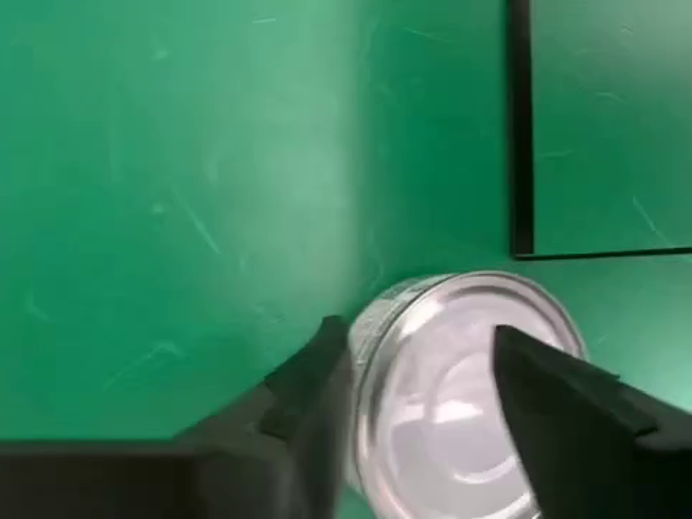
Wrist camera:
**Question:** Figure out the depth difference between pixel (306, 80) and the closer pixel (329, 492)
Tell me briefly.
**Answer:** Close to 6.5 centimeters.

**Question:** How far back is pixel (180, 193) relative to pixel (268, 470), as seen by the camera? Tell me briefly.
**Answer:** Pixel (180, 193) is farther by 8.1 centimeters.

**Question:** In this picture, how far from the camera is pixel (648, 312)? Tell me briefly.
**Answer:** Estimated at 20.1 centimeters.

**Question:** How far off is pixel (567, 225) from whoever took this picture? Tell me briefly.
**Answer:** It's 18.4 centimeters away.

